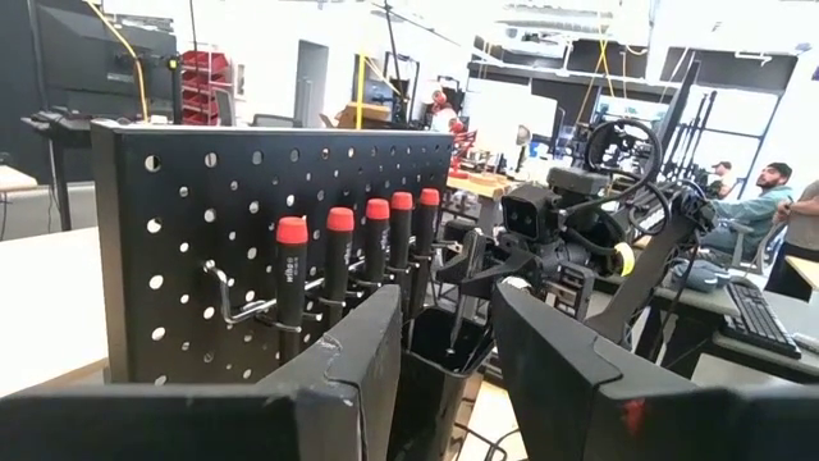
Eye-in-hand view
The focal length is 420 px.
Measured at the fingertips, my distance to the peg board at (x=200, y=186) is 5.0 inches.
